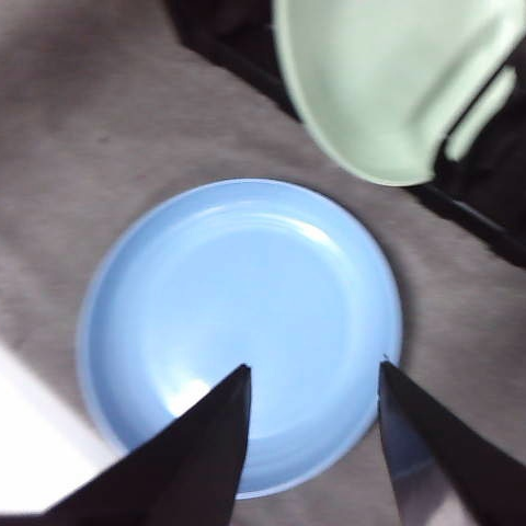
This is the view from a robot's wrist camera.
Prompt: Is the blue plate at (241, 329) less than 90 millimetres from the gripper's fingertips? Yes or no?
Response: no

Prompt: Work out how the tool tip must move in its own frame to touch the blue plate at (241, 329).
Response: left 48 millimetres, down 90 millimetres, forward 188 millimetres

